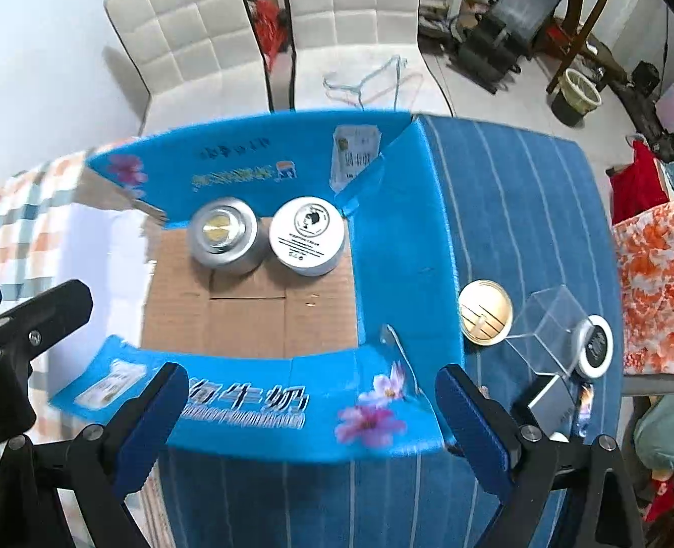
Input: How much farther away does the spot at pixel [128, 46] sit than the spot at pixel [379, 503] (inches)? Number only.
Output: 13.0
Input: How much farther away does the spot at pixel [99, 135] sit than the spot at pixel [205, 519] (inches)? Number only.
Output: 19.1
Input: How much farther away does the spot at pixel [351, 315] sit than the spot at pixel [265, 129] (inches)? Number only.
Output: 2.3
Input: Guess how far the spot at pixel [388, 200] is from the lens. In inches, please. Number only.
Output: 10.0
Input: What distance separates the spot at pixel [99, 135] from the spot at pixel [205, 519] (inches)? Number only.
Output: 43.0
